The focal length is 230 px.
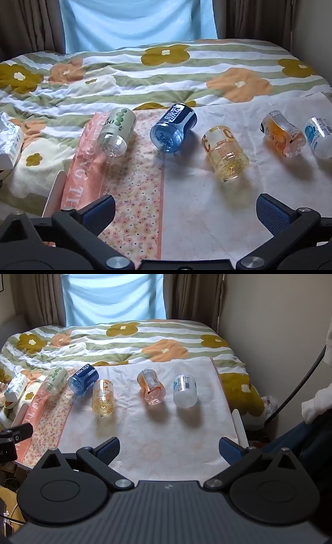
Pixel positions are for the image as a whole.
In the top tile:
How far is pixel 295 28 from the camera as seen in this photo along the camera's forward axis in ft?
4.081

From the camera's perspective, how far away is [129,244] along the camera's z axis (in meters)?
0.310

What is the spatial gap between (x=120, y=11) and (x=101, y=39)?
251 mm

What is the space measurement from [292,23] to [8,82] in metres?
1.798

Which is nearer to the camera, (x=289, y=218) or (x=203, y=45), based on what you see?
(x=289, y=218)

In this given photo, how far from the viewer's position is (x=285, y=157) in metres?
0.391

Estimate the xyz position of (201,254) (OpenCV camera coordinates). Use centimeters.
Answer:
(4.7, 16.7, 28.5)

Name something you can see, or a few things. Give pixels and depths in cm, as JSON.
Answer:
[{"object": "yellow cup", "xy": [225, 154], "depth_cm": 35.1}, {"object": "green-dotted cup", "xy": [117, 131], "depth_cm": 41.4}, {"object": "blue cup", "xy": [173, 128], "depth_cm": 40.6}, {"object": "floral quilt", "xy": [159, 76], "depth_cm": 103.3}, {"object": "board", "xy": [205, 217], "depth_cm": 32.9}, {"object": "white-and-blue cup", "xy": [321, 138], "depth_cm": 35.2}]

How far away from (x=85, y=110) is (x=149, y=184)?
647 millimetres

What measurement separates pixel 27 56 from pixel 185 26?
3.747 feet

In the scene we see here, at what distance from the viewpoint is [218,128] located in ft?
1.271

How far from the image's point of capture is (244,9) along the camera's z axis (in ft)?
4.257

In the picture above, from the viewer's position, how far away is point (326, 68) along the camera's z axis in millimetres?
1015

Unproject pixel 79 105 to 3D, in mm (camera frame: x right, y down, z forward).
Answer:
(-385, -131, 958)

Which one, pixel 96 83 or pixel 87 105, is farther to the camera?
pixel 96 83

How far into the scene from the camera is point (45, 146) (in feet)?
2.496

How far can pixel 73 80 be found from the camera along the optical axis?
1.147 m

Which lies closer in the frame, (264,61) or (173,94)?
(173,94)
